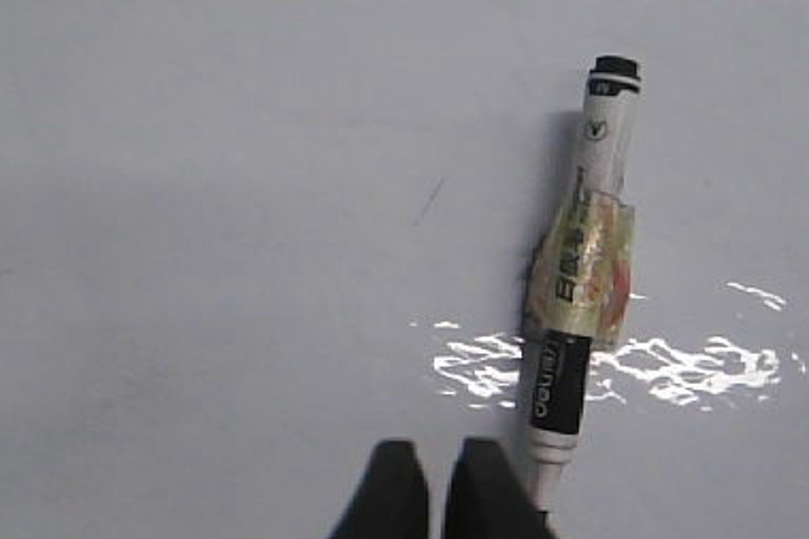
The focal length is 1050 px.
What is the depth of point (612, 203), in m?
0.296
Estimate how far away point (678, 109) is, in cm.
32.5
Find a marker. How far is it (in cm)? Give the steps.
Location: (580, 292)
Endpoints: (565, 464), (598, 59)
Apparent size = sqrt((598 - 565)^2 + (464 - 59)^2) = 406 px
Physical size ≈ 11.5 cm
Distance = focal length * physical size / apparent size = 1050 * 11.5 / 406 = 29.7 cm
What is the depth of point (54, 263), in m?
0.309
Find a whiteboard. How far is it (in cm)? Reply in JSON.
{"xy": [173, 62], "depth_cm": 31.6}
